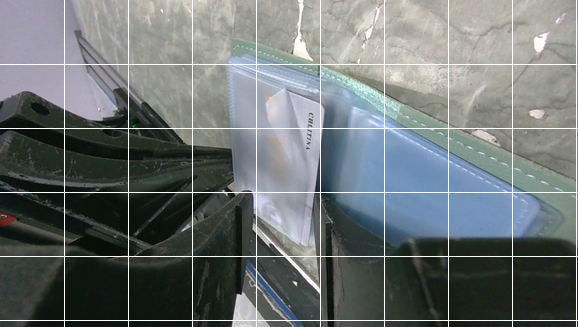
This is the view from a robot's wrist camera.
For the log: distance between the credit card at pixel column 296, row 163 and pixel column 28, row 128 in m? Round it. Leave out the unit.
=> 0.13
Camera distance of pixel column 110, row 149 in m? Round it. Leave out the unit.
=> 0.16
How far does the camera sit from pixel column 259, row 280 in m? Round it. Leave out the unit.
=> 0.26
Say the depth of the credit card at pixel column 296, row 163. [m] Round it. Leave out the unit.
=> 0.14
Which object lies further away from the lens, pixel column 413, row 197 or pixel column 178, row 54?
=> pixel column 178, row 54
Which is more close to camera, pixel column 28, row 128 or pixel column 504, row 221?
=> pixel column 504, row 221
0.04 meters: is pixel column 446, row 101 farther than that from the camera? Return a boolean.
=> True
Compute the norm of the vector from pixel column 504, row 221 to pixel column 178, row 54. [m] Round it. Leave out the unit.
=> 0.23
